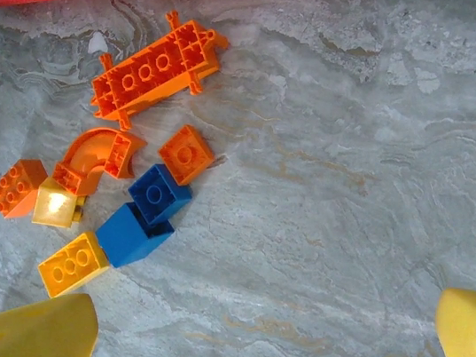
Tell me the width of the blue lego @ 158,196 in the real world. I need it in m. 0.033 m.
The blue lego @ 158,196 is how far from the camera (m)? 0.247 m.
